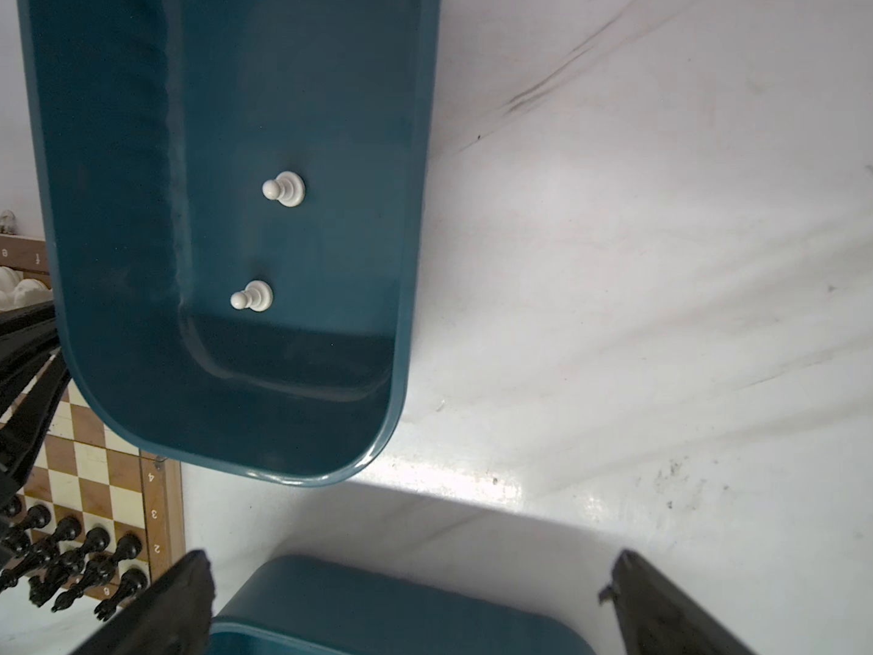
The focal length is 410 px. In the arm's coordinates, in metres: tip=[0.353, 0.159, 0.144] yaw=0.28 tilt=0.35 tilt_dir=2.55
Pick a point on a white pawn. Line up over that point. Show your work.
White pawn: at (254, 300)
Spot straight below the gripper: (459, 389)
Gap right in the picture: about -0.114 m
Gap up in the picture: about 0.043 m
Picture right, in the arm's axes = (cos(yaw), sin(yaw)) = (cos(0.28), sin(0.28)) = (0.961, 0.276)
Picture up, in the arm's axes = (-sin(yaw), cos(yaw)) = (-0.276, 0.961)
Move = gap right * picture right + gap up * picture up = -0.114 * (0.961, 0.276) + 0.043 * (-0.276, 0.961) = (-0.121, 0.010) m
New position = tip + move = (0.353, 0.159) + (-0.121, 0.010) = (0.232, 0.169) m
Distance to move = sqrt((-0.121)^2 + 0.010^2) = 0.121 m
Lined up before moving (within 0.02 m)? 0.121 >= 0.02, so no
